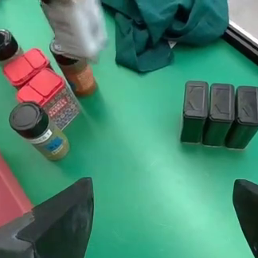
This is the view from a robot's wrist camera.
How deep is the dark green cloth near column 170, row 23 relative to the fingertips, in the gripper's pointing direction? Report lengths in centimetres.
39.3 cm in the pointing direction.
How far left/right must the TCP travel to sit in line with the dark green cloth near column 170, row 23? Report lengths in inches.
About 1.6 in right, I think.
